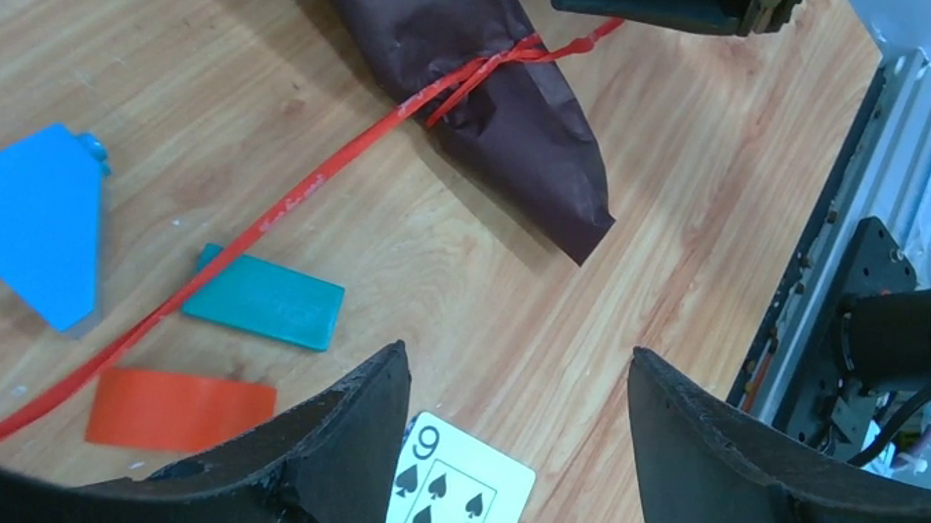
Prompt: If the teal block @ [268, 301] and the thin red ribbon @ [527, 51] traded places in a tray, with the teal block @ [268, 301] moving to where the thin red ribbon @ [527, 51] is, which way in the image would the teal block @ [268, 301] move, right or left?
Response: right

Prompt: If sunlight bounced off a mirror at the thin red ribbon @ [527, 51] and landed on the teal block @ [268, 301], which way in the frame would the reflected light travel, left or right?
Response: left

